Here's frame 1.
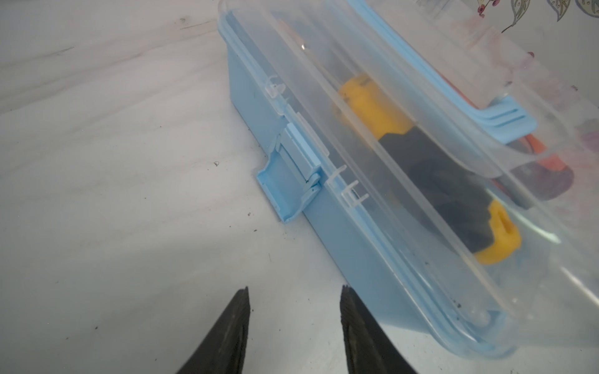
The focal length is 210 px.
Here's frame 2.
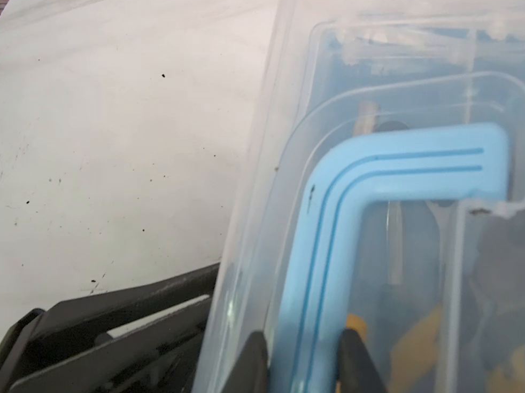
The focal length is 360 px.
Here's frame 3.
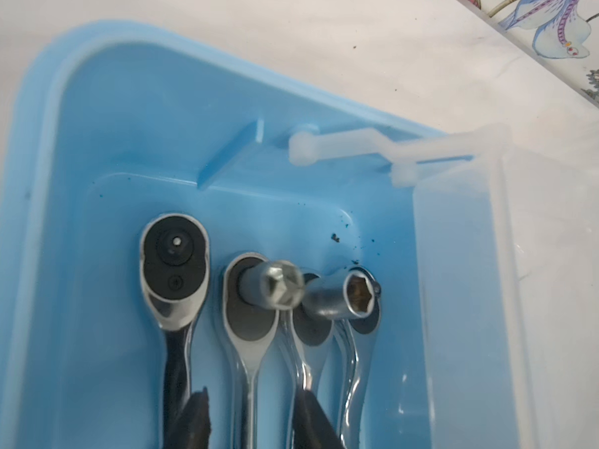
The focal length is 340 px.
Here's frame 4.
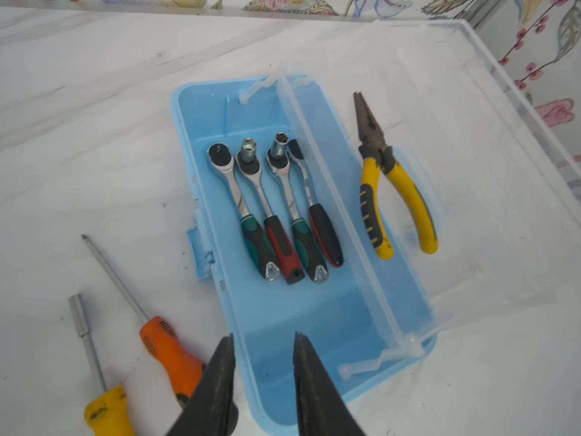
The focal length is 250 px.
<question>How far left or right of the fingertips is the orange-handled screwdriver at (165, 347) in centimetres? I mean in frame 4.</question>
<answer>Left: 7.8cm</answer>
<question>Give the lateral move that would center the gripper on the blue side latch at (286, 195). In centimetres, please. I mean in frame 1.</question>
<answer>Left: 0.7cm</answer>
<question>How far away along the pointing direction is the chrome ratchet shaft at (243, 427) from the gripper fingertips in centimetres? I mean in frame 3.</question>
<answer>Around 1.9cm</answer>
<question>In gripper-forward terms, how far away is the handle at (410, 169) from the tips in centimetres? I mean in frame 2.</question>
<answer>Around 2.4cm</answer>
